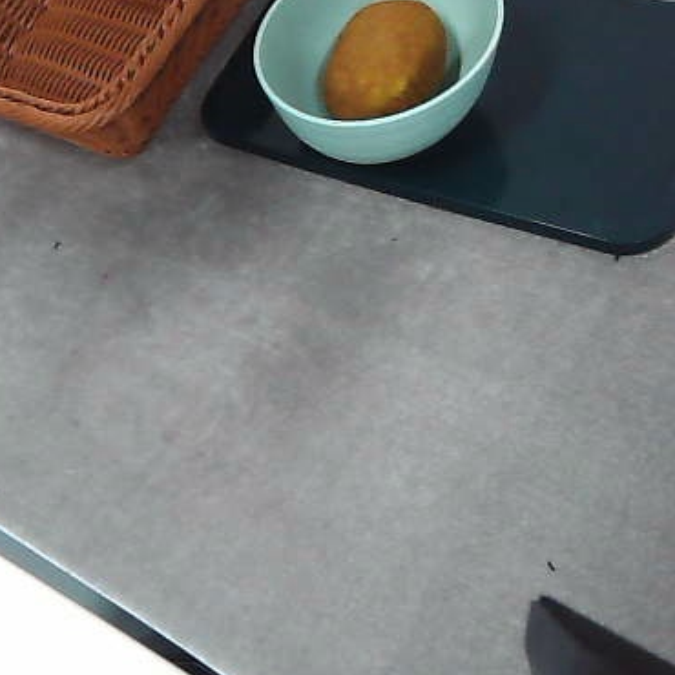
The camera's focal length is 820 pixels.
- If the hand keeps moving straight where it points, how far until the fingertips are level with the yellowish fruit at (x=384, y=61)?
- 34cm from the fingertips.
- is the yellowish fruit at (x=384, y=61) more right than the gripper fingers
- Yes
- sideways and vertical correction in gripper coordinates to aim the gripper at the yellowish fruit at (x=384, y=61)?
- It's 8cm right and 9cm up in the gripper's frame.
